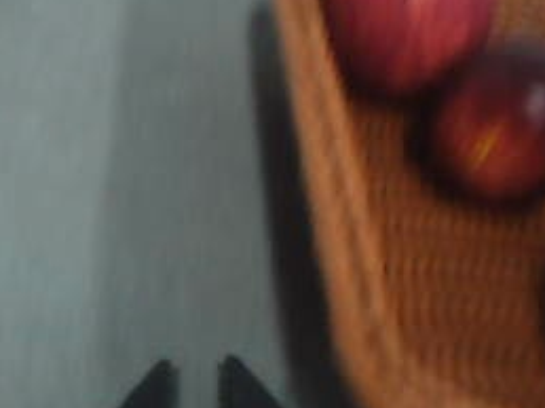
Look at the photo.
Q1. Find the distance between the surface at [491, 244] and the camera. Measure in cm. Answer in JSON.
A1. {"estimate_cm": 35.2}

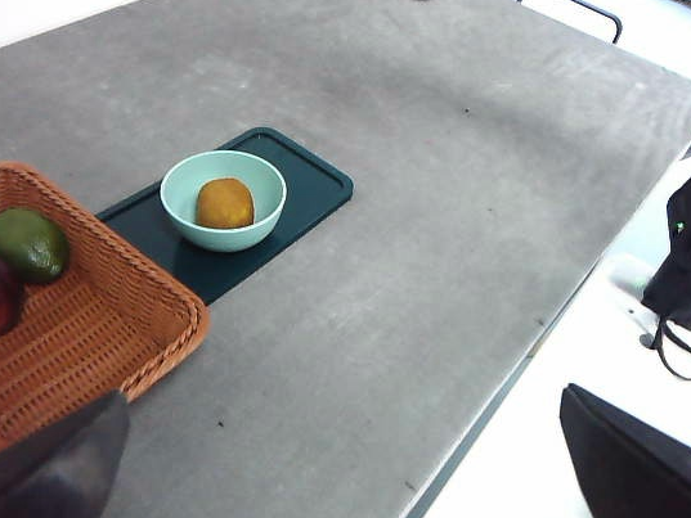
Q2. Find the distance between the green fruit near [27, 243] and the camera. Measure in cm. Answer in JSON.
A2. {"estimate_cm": 50.2}

